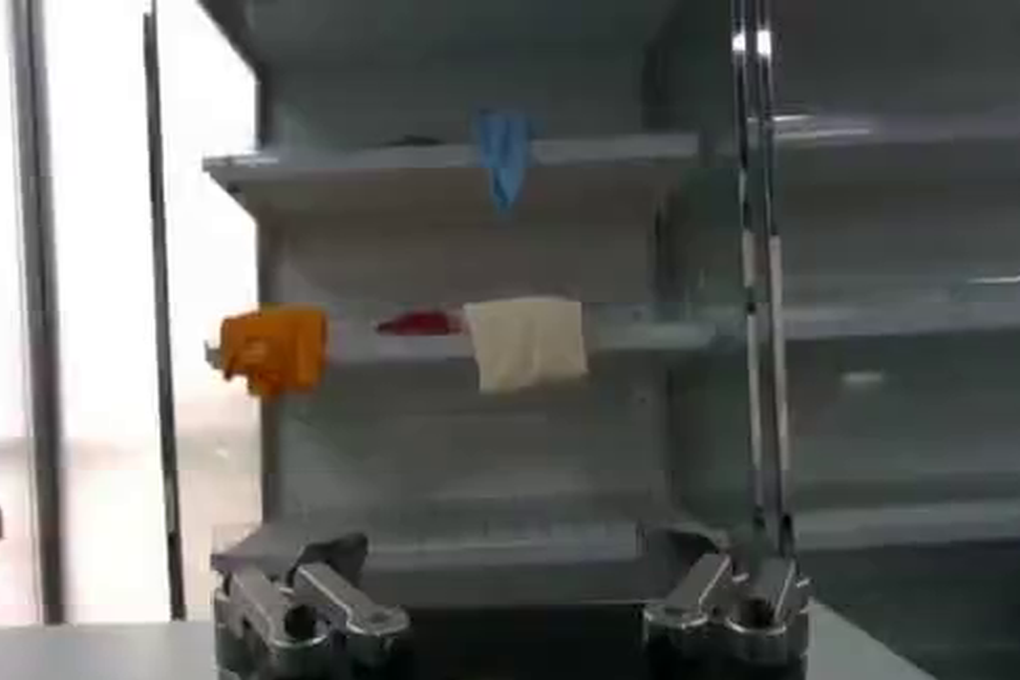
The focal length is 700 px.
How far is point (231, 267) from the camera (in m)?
1.789
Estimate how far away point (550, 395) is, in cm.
155.5
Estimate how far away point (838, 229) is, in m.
1.495
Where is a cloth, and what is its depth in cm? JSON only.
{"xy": [525, 330], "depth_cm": 119.5}
